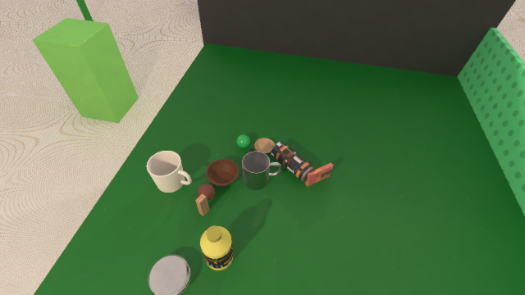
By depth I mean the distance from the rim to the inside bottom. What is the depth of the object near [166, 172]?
79 millimeters
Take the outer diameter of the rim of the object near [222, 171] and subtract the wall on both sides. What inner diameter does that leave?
83 millimeters
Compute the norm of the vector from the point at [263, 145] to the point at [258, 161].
103 millimeters
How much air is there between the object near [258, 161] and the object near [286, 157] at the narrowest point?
27 millimeters
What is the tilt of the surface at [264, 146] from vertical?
88°
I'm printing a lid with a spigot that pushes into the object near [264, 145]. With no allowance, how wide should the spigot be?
59 millimeters
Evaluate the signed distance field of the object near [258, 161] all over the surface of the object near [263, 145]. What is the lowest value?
56 millimeters
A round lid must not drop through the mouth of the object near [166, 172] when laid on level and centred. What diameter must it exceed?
80 millimeters
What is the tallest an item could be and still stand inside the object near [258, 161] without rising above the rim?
77 millimeters
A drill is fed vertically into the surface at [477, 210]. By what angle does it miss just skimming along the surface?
90°
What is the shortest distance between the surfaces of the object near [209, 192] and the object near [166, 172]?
27 millimeters
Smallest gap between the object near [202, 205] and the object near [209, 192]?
9 millimeters
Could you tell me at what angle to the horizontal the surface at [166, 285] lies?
0°
